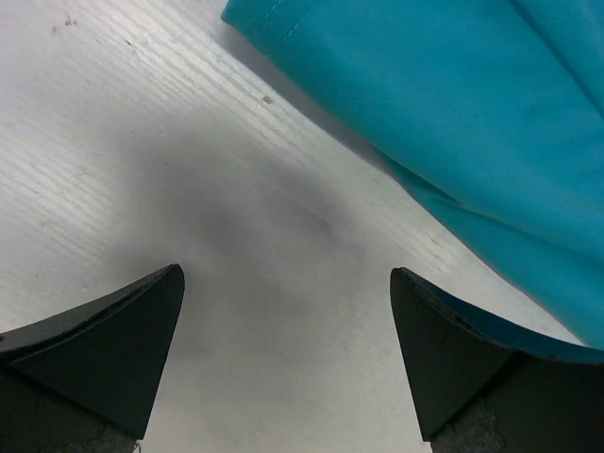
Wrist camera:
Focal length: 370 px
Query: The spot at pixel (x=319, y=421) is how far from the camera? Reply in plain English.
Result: The z-distance from the camera to the spot at pixel (x=319, y=421) is 189 millimeters.
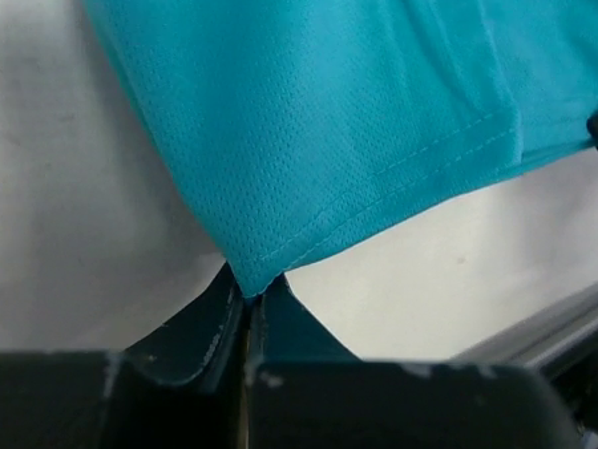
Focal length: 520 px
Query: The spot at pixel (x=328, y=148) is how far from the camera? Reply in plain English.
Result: The z-distance from the camera to the spot at pixel (x=328, y=148) is 142 millimeters.
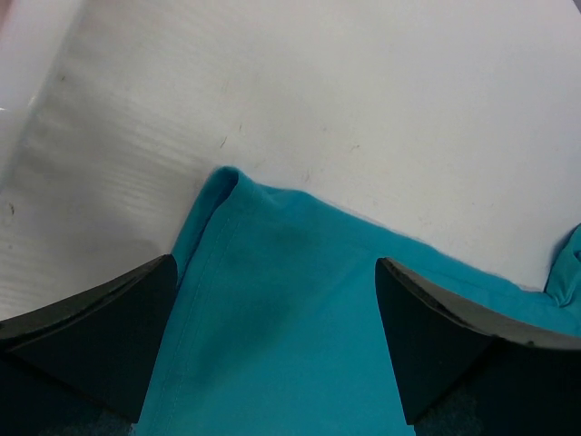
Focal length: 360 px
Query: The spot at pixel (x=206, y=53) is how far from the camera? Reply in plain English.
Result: The z-distance from the camera to the spot at pixel (x=206, y=53) is 164 millimeters.
